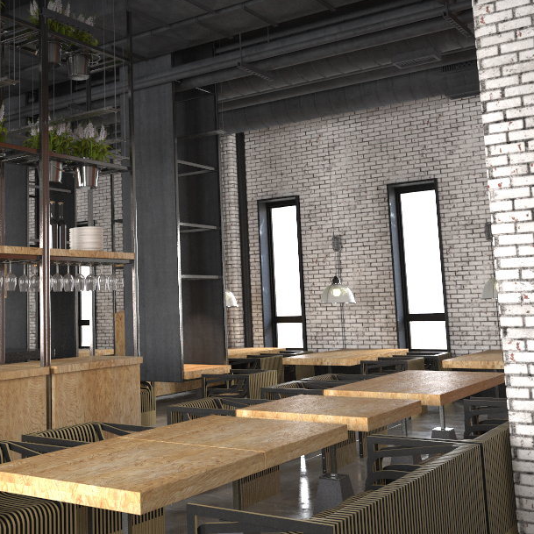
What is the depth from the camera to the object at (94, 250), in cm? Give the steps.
Edges: (75, 250), (105, 250)
Real span across the view ≈ 29.3 cm
Apparent span = 105 - 75 = 30 px
Focal length ≈ 780 px
Depth = focal length × real span / apparent span = 780 × 29.3 / 30 = 761.8 cm
